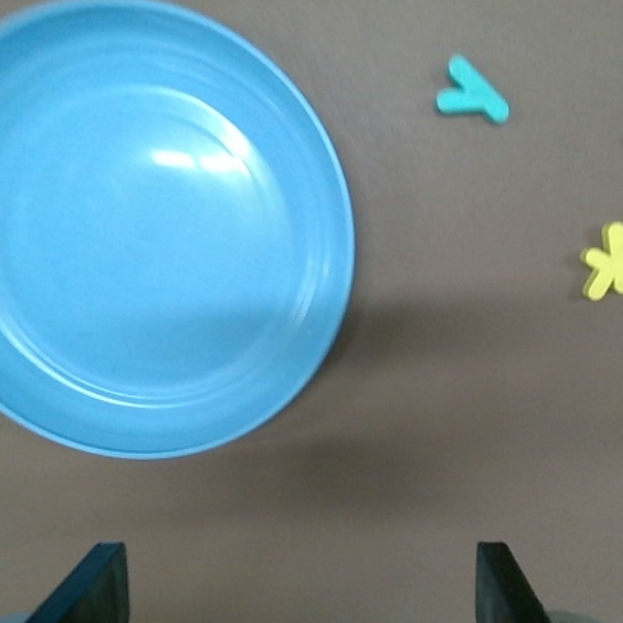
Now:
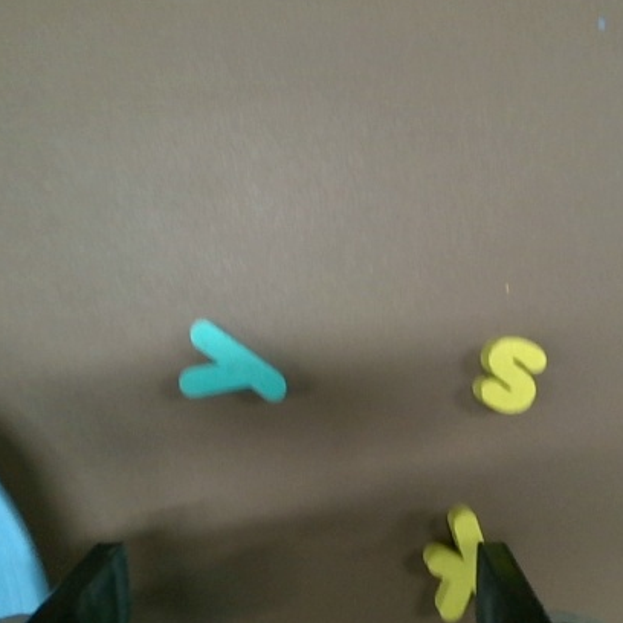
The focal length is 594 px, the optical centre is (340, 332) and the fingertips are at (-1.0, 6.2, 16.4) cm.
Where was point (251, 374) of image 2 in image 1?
[486, 100]
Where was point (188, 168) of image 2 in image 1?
out of view
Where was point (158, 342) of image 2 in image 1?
[425, 67]
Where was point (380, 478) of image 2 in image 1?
[561, 193]
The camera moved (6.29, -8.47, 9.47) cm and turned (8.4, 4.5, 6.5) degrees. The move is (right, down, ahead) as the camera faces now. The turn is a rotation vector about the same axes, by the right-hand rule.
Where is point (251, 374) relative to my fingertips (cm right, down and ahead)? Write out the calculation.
Match in image 1: (486, 100)
Lens distortion: small
Corrected for the turn = (486, 100) rotated by (-8.4, -4.5, -6.5) degrees = (411, 187)
Disparity in y = 187 - 374 = -187 px
Pixels from centre = 187 - 332 = -145 px
Depth = (focal length × move down - pixels from centre × move ahead) / disparity = (594 × (-8.47) - (-145) × 9.47) / (-187) = (-5031.18 - (-1373.15)) / (-187) = -3658.03 / (-187) = 19.6 cm
Right of the camera = (x - centre x) × depth / focal length = (251 - 340) × 19.6 / 594 = -2.9 cm
Down from the camera = (y - centre y) × depth / focal length = (374 - 332) × 19.6 / 594 = 1.4 cm
From the fingertips = (right, down, depth) - fingertips = (-2.9, 1.4, 19.6) - (-1.0, 6.2, 16.4) = (-1.9, -4.8, 3.2) cm
Between the fingers? no
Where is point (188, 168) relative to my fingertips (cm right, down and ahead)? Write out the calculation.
Match in image 1: out of view, so can't triangulate
Depth by eye ≈ 18.7 cm
Right of the camera = (x - centre x) × depth / focal length = (188 - 340) × 18.7 / 594 = -4.8 cm
Down from the camera = (y - centre y) × depth / focal length = (168 - 332) × 18.7 / 594 = -5.2 cm
From the fingertips = (right, down, depth) - fingertips = (-4.8, -5.2, 18.7) - (-1.0, 6.2, 16.4) = (-3.8, -11.4, 2.3) cm
Between the fingers? no
